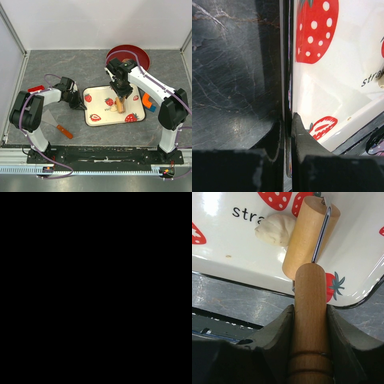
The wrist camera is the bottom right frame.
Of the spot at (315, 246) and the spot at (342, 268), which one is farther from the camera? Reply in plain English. That's the spot at (342, 268).
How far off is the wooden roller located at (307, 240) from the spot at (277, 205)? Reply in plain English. They're about 0.065 m apart.
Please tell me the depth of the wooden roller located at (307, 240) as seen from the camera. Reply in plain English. Somewhere near 0.179 m.
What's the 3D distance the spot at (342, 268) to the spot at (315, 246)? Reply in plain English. I'd say 0.105 m.
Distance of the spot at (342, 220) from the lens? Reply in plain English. That's 0.212 m.
